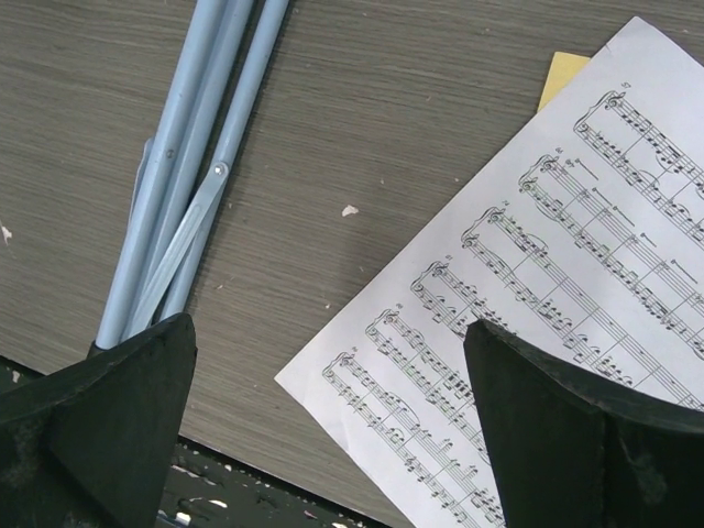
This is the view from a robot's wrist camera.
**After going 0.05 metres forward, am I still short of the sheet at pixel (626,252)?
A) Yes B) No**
A)

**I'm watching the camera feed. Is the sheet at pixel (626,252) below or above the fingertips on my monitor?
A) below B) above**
B)

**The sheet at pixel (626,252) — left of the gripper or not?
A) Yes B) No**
B)

